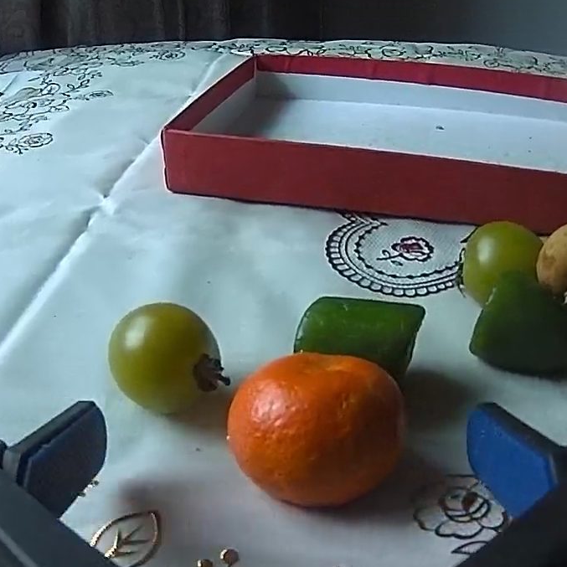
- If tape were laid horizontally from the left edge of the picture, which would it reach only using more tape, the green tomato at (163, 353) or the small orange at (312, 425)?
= the small orange
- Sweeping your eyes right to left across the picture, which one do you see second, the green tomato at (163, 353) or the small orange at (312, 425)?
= the green tomato
